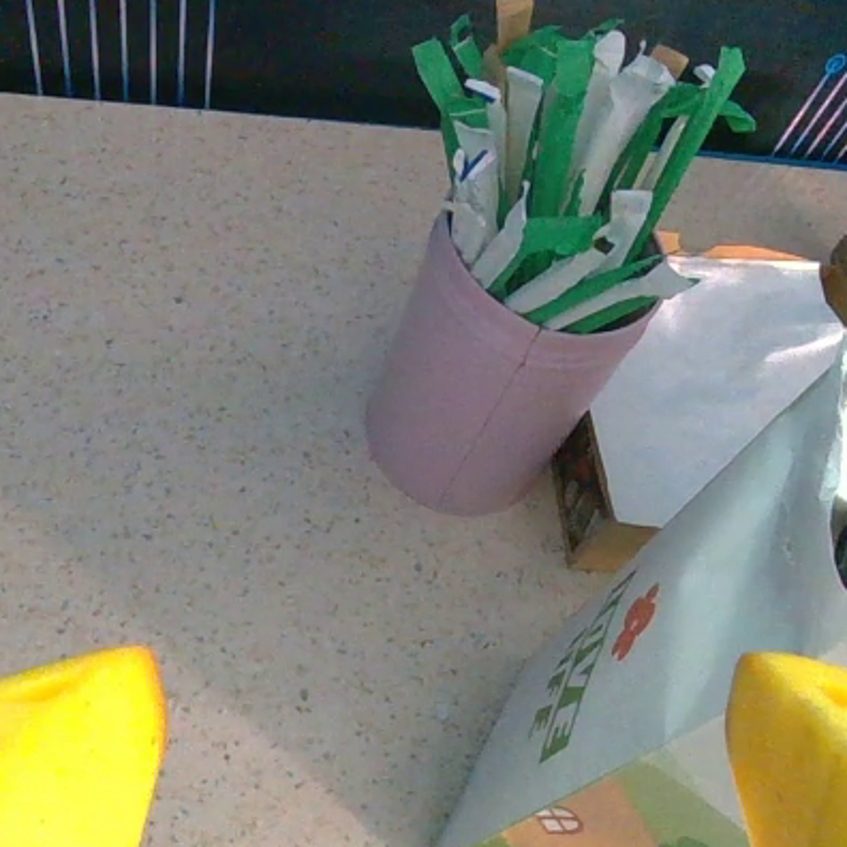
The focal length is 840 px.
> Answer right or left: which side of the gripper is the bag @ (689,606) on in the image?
right
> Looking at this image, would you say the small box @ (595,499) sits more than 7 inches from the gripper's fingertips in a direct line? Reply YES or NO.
YES
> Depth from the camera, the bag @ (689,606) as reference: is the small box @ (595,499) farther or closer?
farther
